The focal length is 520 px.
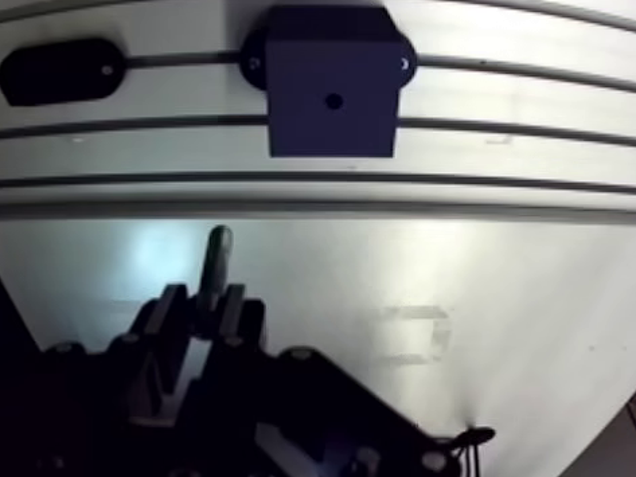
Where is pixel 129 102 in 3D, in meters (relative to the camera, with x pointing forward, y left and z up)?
(0.352, 0.137, 0.101)

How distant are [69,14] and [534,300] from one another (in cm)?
48.2

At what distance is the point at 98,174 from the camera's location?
39.3cm

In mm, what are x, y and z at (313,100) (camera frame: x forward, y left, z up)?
(282, 2, 77)

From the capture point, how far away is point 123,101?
0.351 metres

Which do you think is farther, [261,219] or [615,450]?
[615,450]

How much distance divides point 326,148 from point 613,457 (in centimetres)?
231.4

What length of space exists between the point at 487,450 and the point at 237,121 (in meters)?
0.623

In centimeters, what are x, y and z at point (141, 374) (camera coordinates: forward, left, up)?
(11.6, 4.2, -3.2)

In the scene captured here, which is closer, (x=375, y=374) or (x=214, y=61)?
(x=214, y=61)

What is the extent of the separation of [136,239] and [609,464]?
2.284 m

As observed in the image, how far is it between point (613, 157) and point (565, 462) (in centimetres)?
63.1

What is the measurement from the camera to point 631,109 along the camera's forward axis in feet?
1.160

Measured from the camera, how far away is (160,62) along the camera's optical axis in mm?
339

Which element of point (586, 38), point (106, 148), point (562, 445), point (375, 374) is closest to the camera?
point (586, 38)

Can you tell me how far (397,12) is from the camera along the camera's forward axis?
0.313m

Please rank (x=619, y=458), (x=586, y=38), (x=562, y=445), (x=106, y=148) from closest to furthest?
(x=586, y=38) → (x=106, y=148) → (x=562, y=445) → (x=619, y=458)

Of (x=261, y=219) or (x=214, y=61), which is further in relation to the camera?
(x=261, y=219)

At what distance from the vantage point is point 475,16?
1.026ft

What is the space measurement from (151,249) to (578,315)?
1.438 feet

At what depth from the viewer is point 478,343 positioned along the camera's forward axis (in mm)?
528

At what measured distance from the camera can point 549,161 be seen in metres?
0.390

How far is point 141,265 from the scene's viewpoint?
1.459 feet
